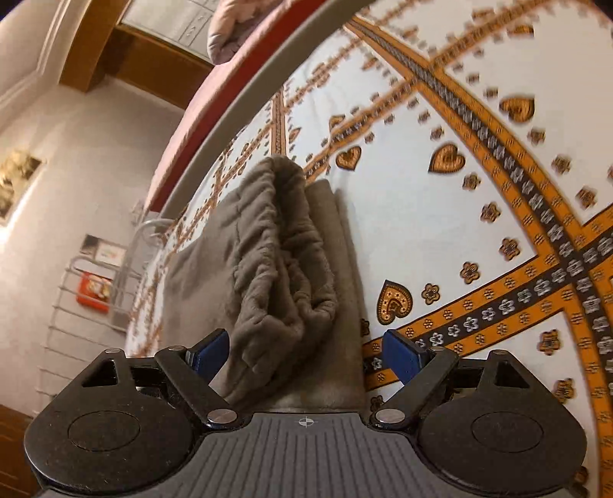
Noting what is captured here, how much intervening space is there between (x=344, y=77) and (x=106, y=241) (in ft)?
9.061

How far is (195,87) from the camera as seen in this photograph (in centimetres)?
322.3

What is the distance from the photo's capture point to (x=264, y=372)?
0.143m

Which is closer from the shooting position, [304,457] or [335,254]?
[304,457]

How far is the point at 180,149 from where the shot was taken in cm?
119.6

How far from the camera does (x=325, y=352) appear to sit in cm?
15.4

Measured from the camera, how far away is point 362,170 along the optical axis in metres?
0.224

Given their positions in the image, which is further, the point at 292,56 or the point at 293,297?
the point at 292,56

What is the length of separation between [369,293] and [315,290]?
0.119 feet

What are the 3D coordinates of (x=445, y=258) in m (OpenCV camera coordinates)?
(0.076, -0.004, 0.147)

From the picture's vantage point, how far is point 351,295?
186mm

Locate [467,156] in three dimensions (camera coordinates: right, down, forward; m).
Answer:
(0.100, -0.069, 0.151)

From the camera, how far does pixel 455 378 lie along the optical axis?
0.078 m

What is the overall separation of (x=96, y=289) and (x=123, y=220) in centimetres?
88.1

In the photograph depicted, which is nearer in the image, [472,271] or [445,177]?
[472,271]

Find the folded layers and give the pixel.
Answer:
[340, 306]

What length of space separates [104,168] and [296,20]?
2.945m

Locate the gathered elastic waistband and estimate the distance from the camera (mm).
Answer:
[283,268], 161 mm

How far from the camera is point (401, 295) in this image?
0.533 feet
